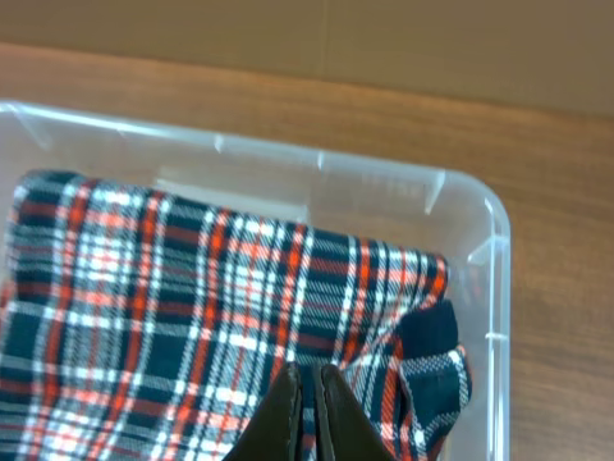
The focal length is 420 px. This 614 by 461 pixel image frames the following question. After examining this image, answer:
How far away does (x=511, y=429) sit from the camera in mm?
267

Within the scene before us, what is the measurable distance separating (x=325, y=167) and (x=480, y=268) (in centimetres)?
8.4

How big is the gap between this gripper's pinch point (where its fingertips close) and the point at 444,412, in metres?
0.103

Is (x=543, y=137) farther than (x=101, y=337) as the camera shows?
Yes

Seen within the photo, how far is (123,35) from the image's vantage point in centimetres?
39.2

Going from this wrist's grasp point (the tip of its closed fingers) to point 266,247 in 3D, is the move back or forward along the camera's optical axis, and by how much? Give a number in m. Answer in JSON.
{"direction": "forward", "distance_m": 0.114}

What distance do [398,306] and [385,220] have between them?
0.151ft

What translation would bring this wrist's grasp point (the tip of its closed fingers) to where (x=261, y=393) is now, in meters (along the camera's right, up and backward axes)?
(-0.024, -0.045, -0.108)

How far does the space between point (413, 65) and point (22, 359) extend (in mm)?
350

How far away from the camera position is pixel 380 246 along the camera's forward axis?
209 millimetres

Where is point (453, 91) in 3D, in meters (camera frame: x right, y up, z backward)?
(0.136, 0.129, -0.381)

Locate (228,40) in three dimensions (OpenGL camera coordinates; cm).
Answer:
(-7.1, 17.2, -37.5)

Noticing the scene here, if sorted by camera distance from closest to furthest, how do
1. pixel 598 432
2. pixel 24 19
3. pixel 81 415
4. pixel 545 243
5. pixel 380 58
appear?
pixel 81 415, pixel 598 432, pixel 545 243, pixel 380 58, pixel 24 19

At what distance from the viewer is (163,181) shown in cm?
22.6

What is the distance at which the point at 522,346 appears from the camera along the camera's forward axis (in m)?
0.291

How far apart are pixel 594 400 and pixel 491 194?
0.625 feet

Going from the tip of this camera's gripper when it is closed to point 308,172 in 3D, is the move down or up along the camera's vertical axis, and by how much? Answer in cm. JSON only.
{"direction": "up", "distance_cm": 6.3}

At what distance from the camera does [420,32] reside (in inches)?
13.01

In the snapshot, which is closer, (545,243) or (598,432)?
(598,432)

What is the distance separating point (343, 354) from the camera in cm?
21.1

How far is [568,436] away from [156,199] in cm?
29.5

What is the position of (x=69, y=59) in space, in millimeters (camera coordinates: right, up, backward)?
(-239, 172, -421)

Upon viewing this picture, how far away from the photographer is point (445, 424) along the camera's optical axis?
0.172 m

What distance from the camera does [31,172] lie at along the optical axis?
22.4 cm

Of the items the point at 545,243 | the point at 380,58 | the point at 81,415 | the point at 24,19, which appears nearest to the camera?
the point at 81,415

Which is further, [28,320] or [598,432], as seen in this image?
[598,432]

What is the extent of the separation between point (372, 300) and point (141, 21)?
0.331 m
